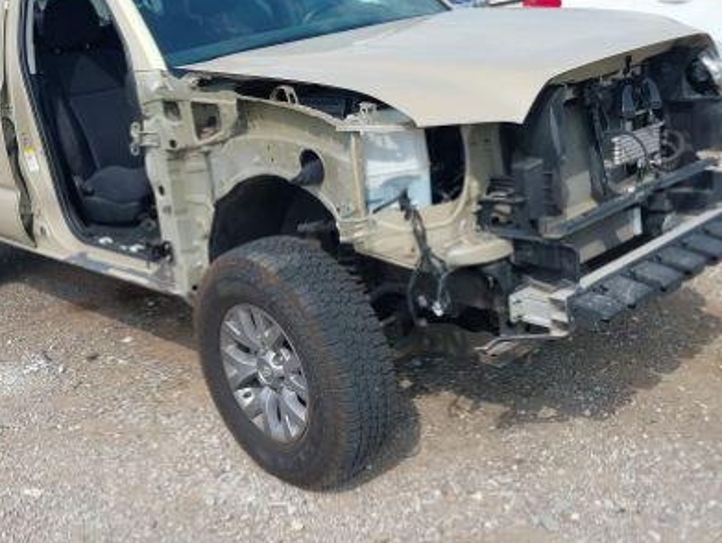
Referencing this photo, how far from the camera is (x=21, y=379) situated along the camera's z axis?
17.1 feet

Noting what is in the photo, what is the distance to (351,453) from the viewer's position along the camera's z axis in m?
3.53

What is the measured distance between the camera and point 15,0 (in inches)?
191

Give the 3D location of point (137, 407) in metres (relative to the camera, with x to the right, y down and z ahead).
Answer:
(-1.00, 0.60, 4.69)

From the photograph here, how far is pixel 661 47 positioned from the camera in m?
3.92

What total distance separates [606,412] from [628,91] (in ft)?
4.09

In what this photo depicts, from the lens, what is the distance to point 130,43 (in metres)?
4.18

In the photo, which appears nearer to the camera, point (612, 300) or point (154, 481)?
point (612, 300)

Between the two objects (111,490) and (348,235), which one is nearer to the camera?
(348,235)

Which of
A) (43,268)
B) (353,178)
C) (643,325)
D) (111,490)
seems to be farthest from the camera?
(43,268)

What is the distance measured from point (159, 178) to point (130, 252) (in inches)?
24.1

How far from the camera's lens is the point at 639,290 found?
352cm

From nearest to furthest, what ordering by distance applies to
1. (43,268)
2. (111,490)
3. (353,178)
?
(353,178) → (111,490) → (43,268)

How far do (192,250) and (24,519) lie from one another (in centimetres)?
120

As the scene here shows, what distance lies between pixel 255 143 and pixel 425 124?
776 mm

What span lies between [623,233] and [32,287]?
4.16m

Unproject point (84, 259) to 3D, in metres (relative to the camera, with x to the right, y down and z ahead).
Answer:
(-1.29, -0.06, 4.86)

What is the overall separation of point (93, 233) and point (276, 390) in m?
1.64

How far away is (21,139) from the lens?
4954mm

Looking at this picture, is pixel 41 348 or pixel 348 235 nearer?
pixel 348 235

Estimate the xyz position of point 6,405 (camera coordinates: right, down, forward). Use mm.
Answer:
(-1668, 630, 4918)

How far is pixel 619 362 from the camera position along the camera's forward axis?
4567 mm

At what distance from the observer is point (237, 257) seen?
12.1 feet
